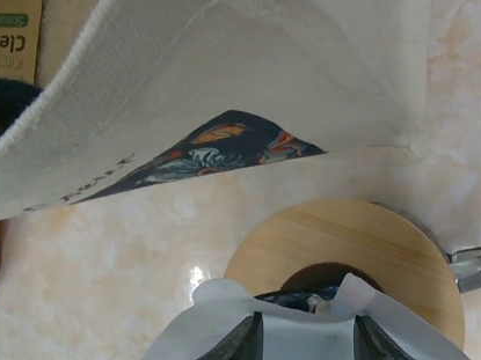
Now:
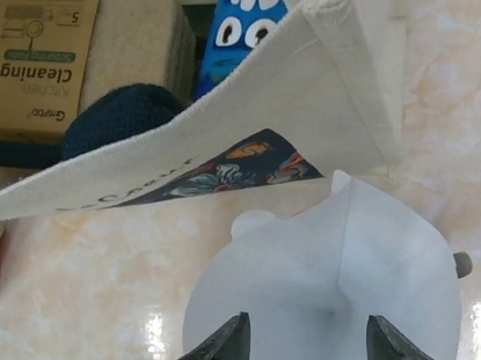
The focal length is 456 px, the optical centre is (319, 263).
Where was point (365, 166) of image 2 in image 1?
[378, 138]
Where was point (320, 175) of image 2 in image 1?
[323, 151]
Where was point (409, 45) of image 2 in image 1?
out of view
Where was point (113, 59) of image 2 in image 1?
[70, 20]
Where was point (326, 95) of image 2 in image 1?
[286, 69]
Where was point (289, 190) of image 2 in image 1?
[294, 166]
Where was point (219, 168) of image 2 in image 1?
[193, 153]
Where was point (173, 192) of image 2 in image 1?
[149, 179]
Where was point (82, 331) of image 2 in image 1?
[84, 318]
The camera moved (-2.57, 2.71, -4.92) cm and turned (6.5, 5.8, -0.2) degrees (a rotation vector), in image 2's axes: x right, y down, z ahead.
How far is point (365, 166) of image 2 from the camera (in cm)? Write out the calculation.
In image 1: (378, 138)
Lens distortion: small
With the camera's turn undone = (378, 138) rotated by (-6.5, -5.8, 0.2) degrees = (331, 193)
Parallax in x = 331 − 365 = -34 px
Pixels from centre = 331 − 319 = 12 px
Depth = (focal length × move right − pixels from centre × move ahead) / parallax = (456 × (-2.57) − 12 × (-4.92)) / (-34) = (-1171.92 − (-59.04)) / (-34) = -1112.88 / (-34) = 32.7 cm
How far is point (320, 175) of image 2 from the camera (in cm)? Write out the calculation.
In image 1: (323, 151)
Lens distortion: small
With the camera's turn undone = (323, 151) rotated by (-6.5, -5.8, 0.2) degrees = (277, 204)
Parallax in x = 277 − 320 = -43 px
Pixels from centre = 277 − 319 = -42 px
Depth = (focal length × move right − pixels from centre × move ahead) / parallax = (456 × (-2.57) − (-42) × (-4.92)) / (-43) = (-1171.92 − 206.64) / (-43) = -1378.56 / (-43) = 32.1 cm
